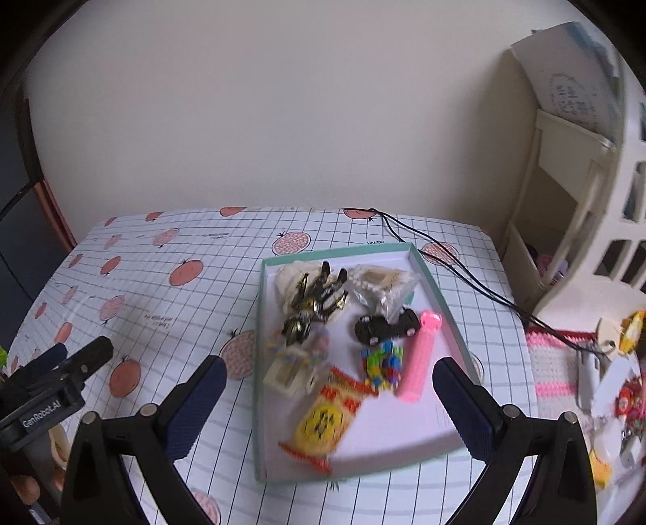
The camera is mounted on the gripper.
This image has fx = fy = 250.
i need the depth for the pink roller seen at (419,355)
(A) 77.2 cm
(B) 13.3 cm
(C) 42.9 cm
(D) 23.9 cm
D
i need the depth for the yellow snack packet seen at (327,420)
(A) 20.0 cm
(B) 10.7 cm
A
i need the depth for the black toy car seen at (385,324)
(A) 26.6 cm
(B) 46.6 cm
A
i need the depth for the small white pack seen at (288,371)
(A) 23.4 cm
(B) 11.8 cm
A
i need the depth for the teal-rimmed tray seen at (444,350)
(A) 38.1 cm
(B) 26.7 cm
B
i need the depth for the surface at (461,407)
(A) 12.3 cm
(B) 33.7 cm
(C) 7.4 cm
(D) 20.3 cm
C
